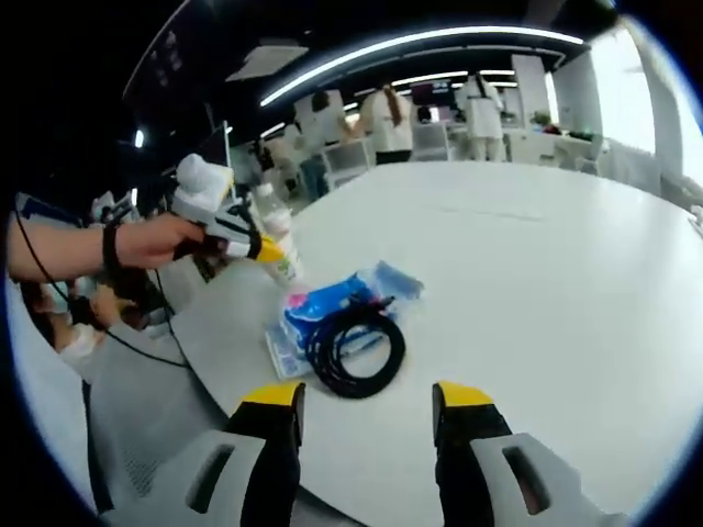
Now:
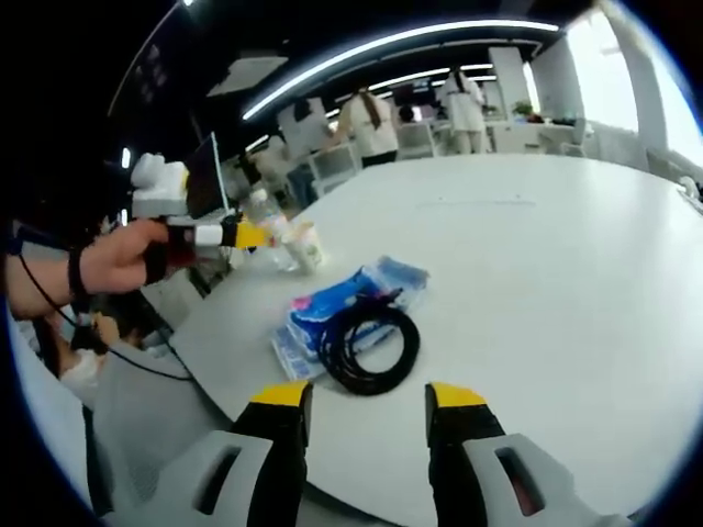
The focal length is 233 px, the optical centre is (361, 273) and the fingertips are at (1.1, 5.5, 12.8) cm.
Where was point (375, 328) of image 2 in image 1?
[364, 333]
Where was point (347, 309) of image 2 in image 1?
[340, 311]
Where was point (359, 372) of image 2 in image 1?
[344, 375]
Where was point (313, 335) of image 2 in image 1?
[304, 334]
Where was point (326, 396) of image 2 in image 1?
[314, 397]
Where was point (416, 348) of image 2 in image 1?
[401, 356]
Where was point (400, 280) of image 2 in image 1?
[394, 288]
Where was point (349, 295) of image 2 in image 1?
[343, 298]
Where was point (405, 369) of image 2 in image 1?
[389, 376]
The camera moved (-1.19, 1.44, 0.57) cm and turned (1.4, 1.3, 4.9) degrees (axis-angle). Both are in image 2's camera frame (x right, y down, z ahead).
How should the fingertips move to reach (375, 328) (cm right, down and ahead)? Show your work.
Same point in image 1: (364, 333)
Lens distortion: small
Without the rotation = (364, 333) rotated by (-1.4, -1.3, -4.9) degrees = (364, 339)
Parallax in x = 364 - 375 = -11 px
Pixels from centre = 364 - 361 = 3 px
Depth = (focal length * move right - pixels from centre * move ahead) / parallax = (233 * (-1.19) - 3 * 0.57) / (-11) = (-277.27 - 1.71) / (-11) = -278.98 / (-11) = 25.4 cm
Right of the camera = (x - centre x) * depth / focal length = (375 - 361) * 25.4 / 233 = 1.5 cm
Down from the camera = (y - centre y) * depth / focal length = (328 - 273) * 25.4 / 233 = 6.0 cm
Offset = (right, down, depth) - fingertips = (1.5, 6.0, 25.4) - (1.1, 5.5, 12.8) = (0.4, 0.5, 12.6) cm
If I closed now, would that point be between the fingertips? no
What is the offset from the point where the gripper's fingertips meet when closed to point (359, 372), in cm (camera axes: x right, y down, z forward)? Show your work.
Same point in image 1: (344, 375)
Lens distortion: too large to triangulate
Depth ~ 21.9 cm
Right of the camera ~ -0.2 cm
Down from the camera ~ 9.9 cm
Offset = (right, down, depth) - fingertips = (-0.2, 9.9, 21.9) - (1.1, 5.5, 12.8) = (-1.3, 4.4, 9.1) cm
If I closed now, would that point be between the fingertips? no
